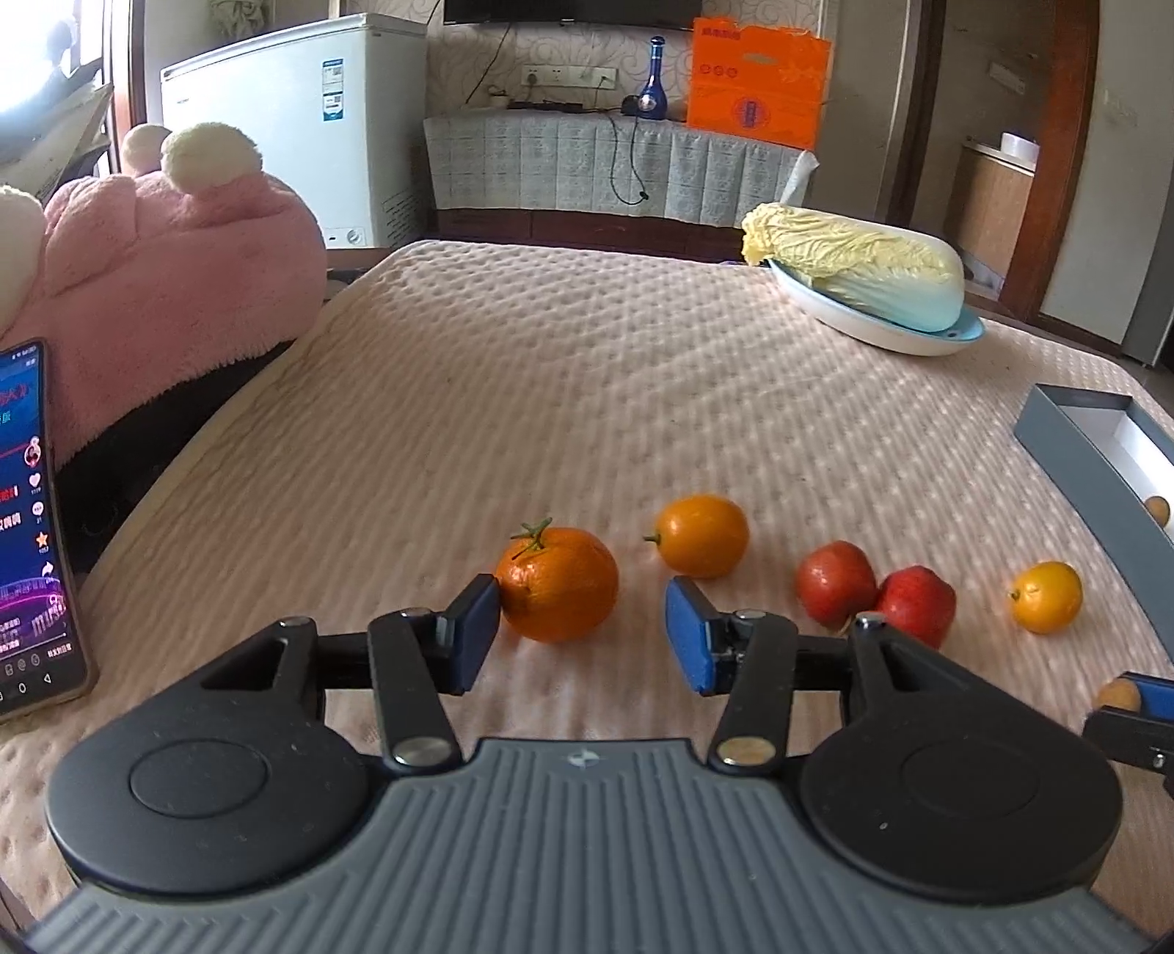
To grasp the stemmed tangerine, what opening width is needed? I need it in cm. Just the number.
3.6
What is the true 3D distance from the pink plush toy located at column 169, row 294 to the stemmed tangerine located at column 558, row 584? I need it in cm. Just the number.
23.1
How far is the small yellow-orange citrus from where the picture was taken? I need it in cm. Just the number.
16.2
